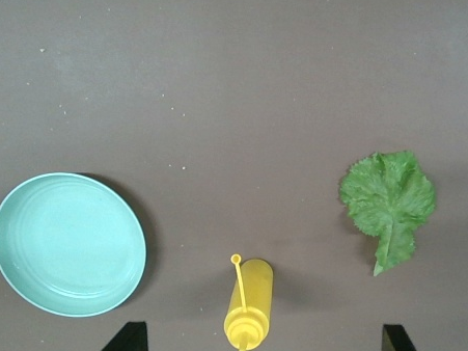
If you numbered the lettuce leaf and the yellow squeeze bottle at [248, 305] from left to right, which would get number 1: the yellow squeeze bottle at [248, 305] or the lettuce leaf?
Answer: the yellow squeeze bottle
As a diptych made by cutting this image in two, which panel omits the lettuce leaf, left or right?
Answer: left
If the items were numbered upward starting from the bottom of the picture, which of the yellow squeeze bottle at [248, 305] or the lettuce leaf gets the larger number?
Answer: the lettuce leaf
